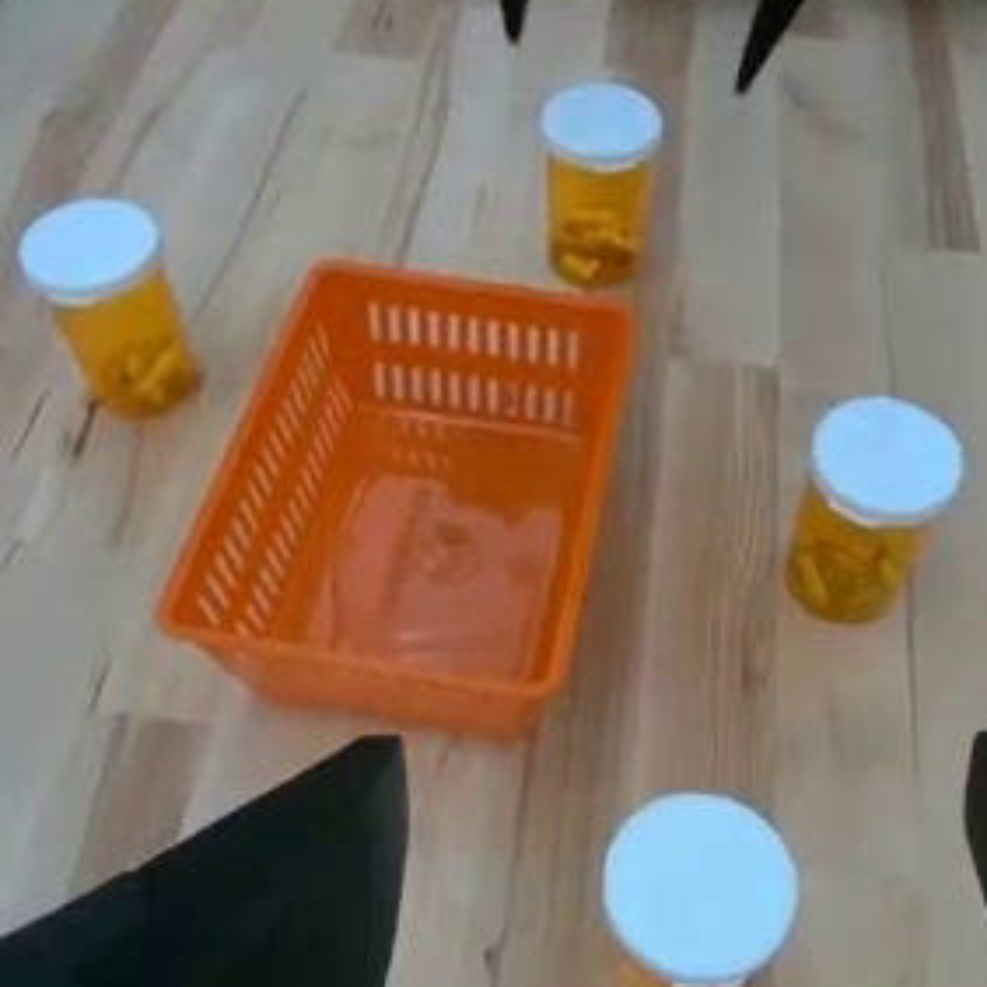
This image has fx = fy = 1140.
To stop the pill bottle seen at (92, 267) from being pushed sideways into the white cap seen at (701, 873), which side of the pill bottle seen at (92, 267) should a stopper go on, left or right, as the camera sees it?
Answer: Right.
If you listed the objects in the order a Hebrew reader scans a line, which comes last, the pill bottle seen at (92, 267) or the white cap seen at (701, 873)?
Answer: The pill bottle.
